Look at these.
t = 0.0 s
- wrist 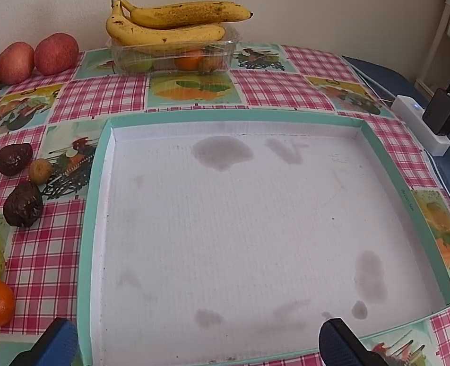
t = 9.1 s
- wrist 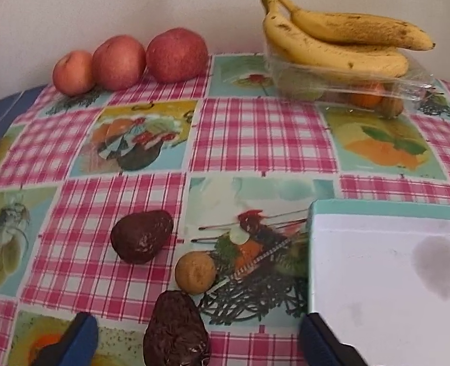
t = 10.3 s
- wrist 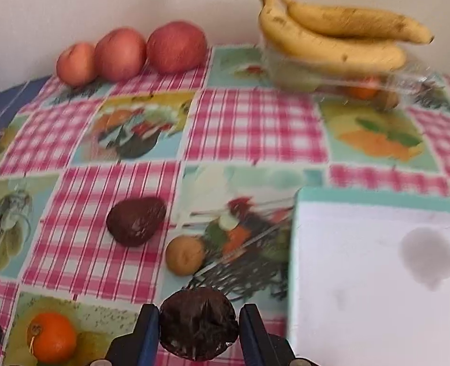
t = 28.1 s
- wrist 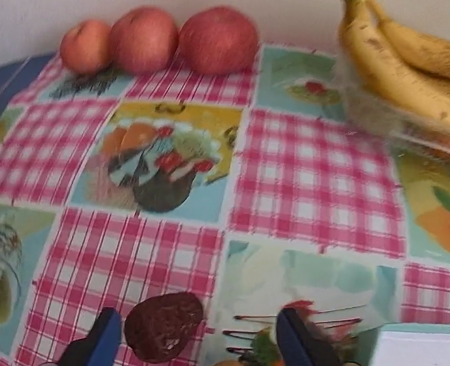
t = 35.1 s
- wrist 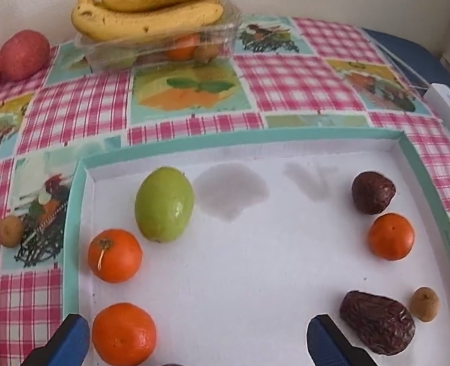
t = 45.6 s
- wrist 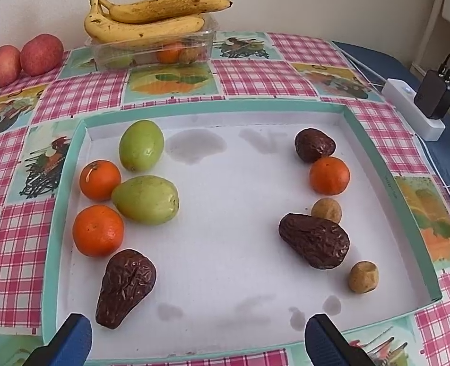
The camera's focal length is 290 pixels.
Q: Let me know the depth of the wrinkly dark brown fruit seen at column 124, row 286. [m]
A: around 0.163 m
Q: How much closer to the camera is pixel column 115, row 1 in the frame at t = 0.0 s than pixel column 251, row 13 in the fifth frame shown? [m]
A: 0.069 m
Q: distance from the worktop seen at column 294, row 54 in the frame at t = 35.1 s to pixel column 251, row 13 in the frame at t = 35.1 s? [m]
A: around 0.130 m
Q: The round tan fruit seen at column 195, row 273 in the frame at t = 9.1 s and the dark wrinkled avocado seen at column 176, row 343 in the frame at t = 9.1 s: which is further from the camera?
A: the round tan fruit
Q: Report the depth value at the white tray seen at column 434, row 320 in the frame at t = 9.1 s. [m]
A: around 0.141 m
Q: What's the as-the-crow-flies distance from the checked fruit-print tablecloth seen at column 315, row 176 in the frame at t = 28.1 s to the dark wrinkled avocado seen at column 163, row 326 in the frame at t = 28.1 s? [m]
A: around 0.142 m
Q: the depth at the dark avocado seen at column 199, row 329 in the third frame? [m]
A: around 0.100 m
